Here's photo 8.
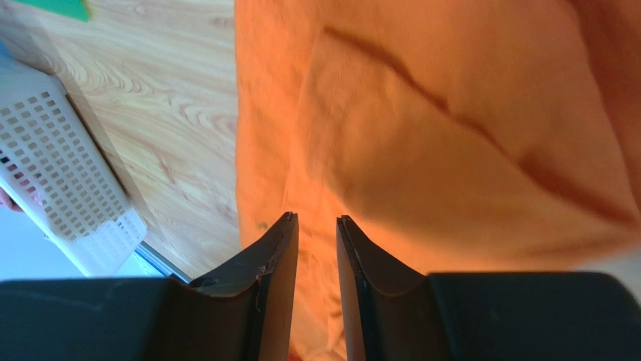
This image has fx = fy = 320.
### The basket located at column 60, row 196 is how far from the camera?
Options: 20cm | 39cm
39cm

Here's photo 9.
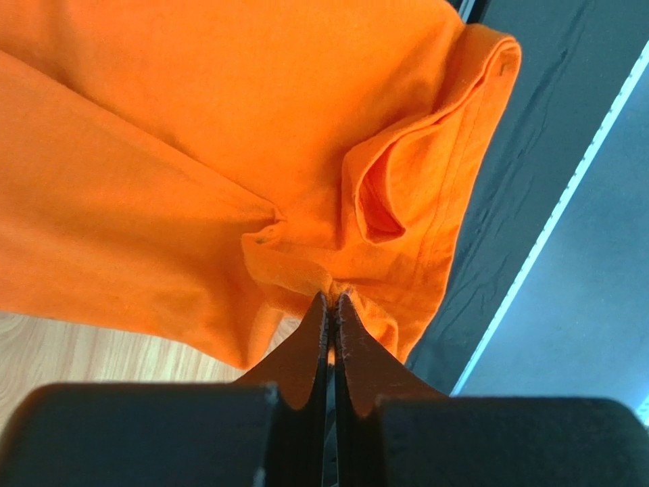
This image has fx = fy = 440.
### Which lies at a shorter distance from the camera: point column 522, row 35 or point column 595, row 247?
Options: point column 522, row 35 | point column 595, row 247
point column 522, row 35

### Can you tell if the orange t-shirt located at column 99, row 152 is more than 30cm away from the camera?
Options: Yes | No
No

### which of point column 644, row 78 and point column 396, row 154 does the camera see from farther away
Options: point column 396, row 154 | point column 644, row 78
point column 644, row 78

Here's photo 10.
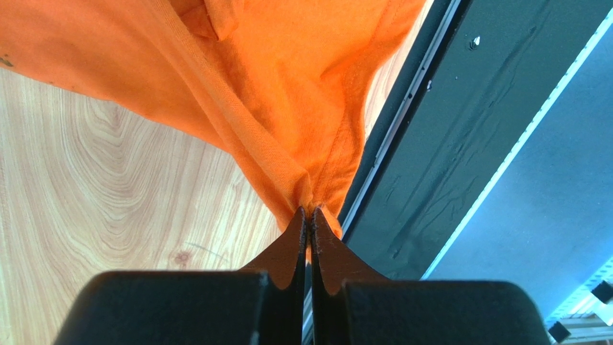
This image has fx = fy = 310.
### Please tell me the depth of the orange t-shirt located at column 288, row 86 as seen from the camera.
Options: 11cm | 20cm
20cm

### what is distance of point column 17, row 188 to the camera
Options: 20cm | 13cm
20cm

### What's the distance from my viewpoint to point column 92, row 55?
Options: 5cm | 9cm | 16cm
16cm

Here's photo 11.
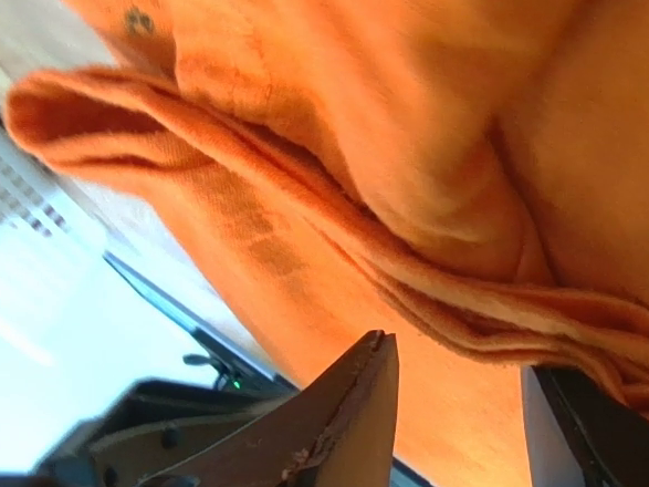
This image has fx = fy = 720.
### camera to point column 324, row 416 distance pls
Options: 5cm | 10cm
10cm

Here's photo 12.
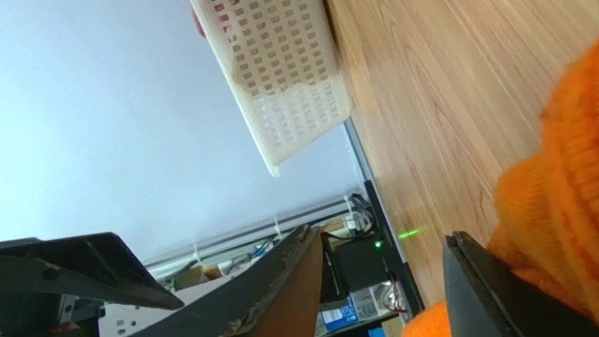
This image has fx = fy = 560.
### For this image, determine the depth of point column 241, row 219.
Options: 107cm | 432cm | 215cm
107cm

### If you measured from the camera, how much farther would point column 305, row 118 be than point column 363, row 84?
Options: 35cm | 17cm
17cm

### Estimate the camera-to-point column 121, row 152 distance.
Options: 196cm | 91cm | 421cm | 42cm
91cm

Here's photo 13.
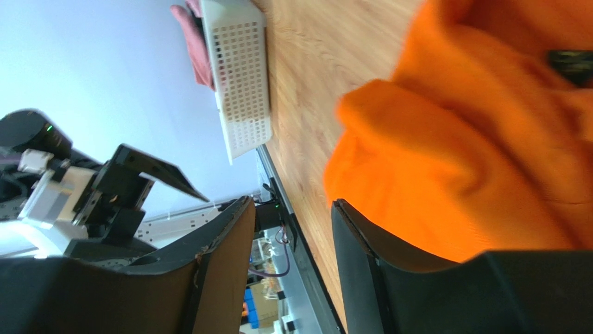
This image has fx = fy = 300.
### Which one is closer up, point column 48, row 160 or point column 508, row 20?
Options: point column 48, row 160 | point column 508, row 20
point column 508, row 20

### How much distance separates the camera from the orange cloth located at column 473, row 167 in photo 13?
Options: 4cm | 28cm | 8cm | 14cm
14cm

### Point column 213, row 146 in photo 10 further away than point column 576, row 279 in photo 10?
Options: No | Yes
No

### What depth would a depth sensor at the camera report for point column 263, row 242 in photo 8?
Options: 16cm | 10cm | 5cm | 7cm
10cm

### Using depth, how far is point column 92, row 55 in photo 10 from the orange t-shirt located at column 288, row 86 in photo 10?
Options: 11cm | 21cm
11cm

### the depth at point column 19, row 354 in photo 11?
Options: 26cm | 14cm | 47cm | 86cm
86cm

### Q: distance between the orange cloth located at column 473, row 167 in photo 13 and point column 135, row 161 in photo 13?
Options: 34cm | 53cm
34cm

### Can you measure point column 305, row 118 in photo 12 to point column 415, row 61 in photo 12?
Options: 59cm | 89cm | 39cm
39cm

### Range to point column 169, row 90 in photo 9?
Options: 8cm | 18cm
18cm

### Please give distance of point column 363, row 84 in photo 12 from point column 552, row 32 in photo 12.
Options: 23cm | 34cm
34cm

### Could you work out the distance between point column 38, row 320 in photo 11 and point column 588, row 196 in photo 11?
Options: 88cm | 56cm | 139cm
56cm

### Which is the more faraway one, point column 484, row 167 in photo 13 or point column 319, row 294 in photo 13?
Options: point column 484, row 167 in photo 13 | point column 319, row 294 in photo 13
point column 319, row 294 in photo 13

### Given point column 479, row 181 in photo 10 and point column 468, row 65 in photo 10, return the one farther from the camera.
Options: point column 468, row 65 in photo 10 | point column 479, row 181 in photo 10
point column 479, row 181 in photo 10

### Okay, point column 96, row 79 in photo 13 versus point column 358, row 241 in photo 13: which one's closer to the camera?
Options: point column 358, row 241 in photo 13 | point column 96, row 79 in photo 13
point column 358, row 241 in photo 13

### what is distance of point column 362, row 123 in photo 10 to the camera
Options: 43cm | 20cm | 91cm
20cm

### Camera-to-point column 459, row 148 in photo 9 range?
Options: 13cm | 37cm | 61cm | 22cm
22cm

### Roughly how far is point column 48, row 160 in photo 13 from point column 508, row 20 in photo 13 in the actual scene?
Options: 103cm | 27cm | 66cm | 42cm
42cm

